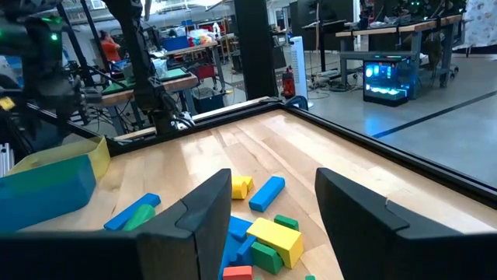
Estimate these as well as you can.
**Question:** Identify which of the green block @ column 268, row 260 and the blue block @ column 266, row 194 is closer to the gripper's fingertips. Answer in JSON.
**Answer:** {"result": "green block"}

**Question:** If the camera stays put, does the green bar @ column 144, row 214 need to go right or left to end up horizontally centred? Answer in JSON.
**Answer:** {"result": "right"}

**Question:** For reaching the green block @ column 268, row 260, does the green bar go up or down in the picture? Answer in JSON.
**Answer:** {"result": "down"}

